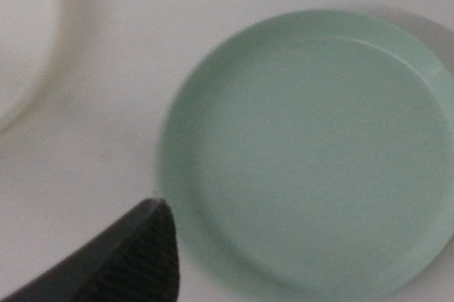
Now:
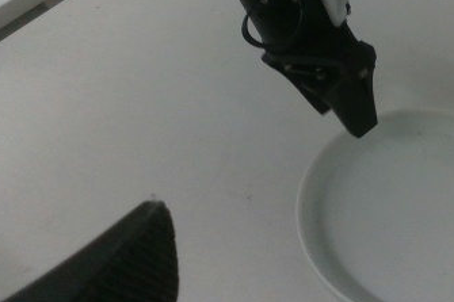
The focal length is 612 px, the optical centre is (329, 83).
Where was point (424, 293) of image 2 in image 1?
[332, 258]
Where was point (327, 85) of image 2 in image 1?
moved
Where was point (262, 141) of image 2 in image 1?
[118, 79]
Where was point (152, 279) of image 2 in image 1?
on the gripper
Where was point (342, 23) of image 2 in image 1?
moved
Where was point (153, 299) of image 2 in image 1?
on the gripper
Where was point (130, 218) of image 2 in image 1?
on the gripper
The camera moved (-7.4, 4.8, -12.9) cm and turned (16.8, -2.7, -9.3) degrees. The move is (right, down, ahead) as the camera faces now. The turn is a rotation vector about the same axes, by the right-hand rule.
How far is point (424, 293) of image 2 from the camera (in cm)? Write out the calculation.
Match in image 1: (332, 258)
Lens distortion: small
With the camera's turn undone = (332, 258) rotated by (-16.8, 2.7, 9.3) degrees = (315, 476)
Parallax in y = 476 - 293 = 183 px
Pixels from centre = 476 - 83 = 393 px
Depth = (focal length × move down - pixels from centre × move ahead) / parallax = (612 × 4.8 - 393 × (-12.9)) / 183 = (2937.6 - (-5069.7)) / 183 = 8007.3 / 183 = 43.8 cm
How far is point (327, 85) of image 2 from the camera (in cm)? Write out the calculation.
Match in image 1: it moved, so can't triangulate
Estimated depth ≈ 42.4 cm
